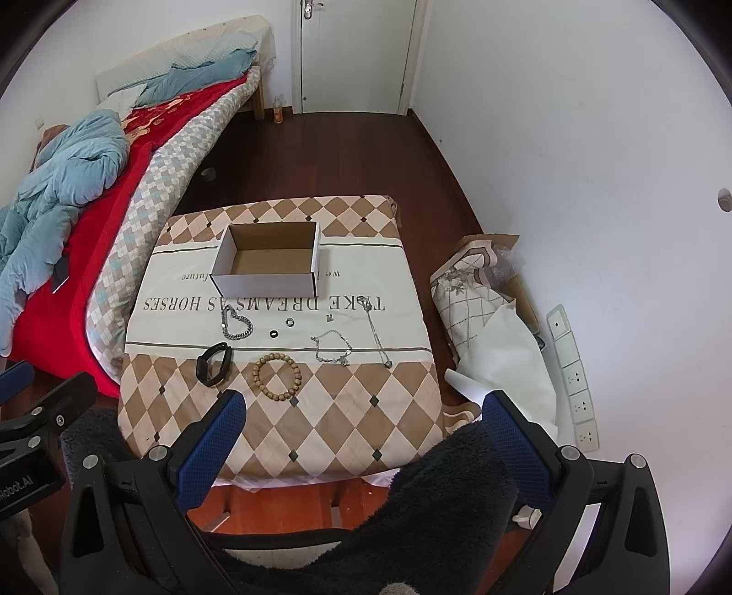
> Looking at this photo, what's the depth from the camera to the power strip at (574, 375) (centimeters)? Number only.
63.4
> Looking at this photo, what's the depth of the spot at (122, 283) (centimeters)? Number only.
48.0
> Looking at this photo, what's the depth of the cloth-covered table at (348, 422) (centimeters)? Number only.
39.4
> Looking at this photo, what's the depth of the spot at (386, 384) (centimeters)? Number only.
42.8
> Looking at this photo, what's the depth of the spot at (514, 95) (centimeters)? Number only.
72.6
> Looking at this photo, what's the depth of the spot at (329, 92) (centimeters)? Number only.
172.0
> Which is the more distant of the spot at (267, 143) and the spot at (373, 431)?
spot at (267, 143)
